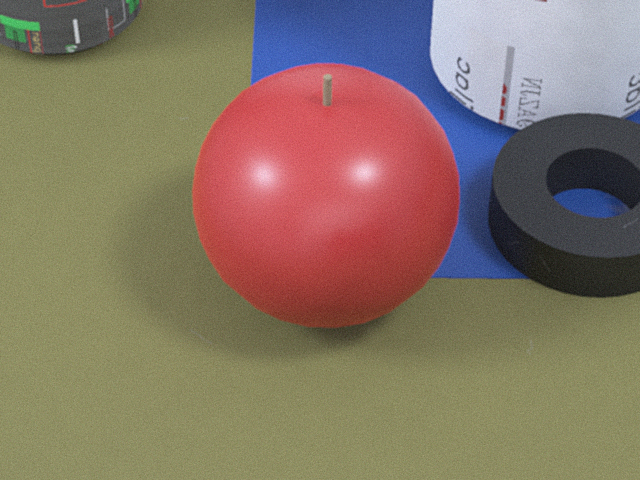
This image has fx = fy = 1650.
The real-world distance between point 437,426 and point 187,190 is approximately 12.7 centimeters.
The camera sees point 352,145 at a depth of 46.9 centimeters.
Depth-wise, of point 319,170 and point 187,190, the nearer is point 319,170.
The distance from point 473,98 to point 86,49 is 14.4 centimeters.
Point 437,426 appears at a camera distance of 49.2 centimeters.
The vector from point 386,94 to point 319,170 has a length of 3.6 centimeters.
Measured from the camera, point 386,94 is 48.5 centimeters away.
